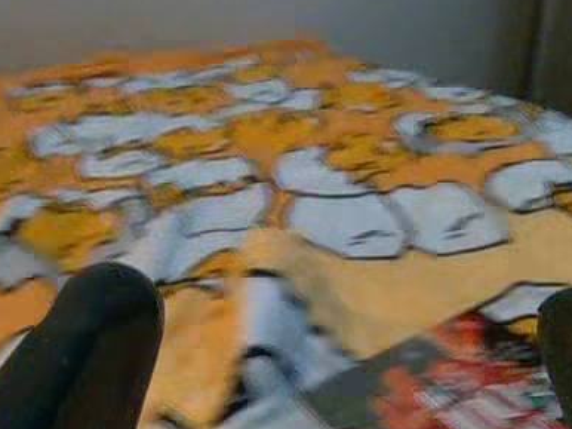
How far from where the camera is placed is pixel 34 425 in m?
0.06

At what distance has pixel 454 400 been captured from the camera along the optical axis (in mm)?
302

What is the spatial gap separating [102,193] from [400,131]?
1.210 ft

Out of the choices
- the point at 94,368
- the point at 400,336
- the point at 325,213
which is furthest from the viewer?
the point at 325,213

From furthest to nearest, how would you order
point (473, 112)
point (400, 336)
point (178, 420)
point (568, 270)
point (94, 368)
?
point (473, 112) > point (568, 270) > point (400, 336) > point (178, 420) > point (94, 368)

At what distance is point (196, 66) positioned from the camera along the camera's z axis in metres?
1.09

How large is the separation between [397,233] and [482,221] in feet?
0.25

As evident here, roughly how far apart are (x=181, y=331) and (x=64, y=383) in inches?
10.64

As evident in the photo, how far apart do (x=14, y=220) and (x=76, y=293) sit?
519 mm

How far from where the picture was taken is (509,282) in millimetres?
438

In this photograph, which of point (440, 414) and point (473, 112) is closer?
point (440, 414)

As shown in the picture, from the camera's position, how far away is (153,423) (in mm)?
280

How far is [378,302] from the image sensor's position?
0.42m

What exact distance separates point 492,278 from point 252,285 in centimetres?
21.9

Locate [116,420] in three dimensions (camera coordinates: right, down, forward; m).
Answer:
(-0.024, 0.029, 0.082)

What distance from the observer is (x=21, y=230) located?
0.54 metres

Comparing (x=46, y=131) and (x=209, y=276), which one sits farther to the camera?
(x=46, y=131)

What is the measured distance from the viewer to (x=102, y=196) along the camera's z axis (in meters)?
0.61

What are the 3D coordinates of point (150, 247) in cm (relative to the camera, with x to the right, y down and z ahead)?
(-11.2, 2.8, 49.3)

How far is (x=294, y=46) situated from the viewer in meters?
1.20

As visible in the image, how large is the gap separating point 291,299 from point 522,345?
0.14 meters

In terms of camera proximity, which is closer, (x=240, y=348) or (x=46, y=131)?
(x=240, y=348)

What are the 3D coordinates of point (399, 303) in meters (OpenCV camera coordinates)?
(0.080, 0.064, 0.420)
